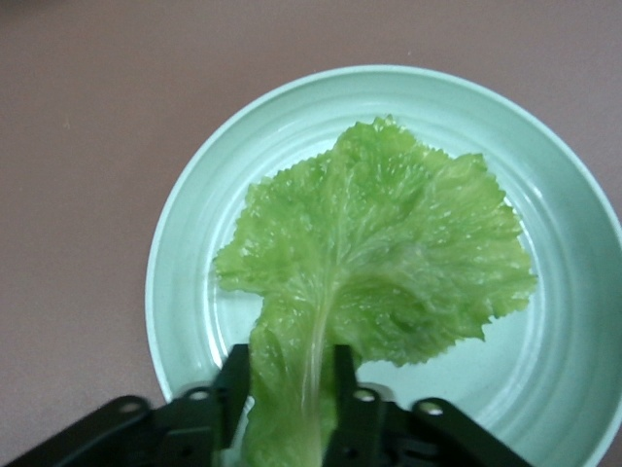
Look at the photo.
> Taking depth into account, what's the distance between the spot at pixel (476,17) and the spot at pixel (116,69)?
8.2 inches or so.
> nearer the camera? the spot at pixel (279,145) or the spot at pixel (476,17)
The spot at pixel (279,145) sits closer.
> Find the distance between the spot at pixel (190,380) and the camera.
Maybe 5.8 inches.
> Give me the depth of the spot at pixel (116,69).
I'd estimate 8.3 inches.
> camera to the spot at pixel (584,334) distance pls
Roughly 6.2 inches from the viewpoint.
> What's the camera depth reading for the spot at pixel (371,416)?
Roughly 4.1 inches from the viewpoint.
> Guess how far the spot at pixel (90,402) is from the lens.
Around 6.6 inches.
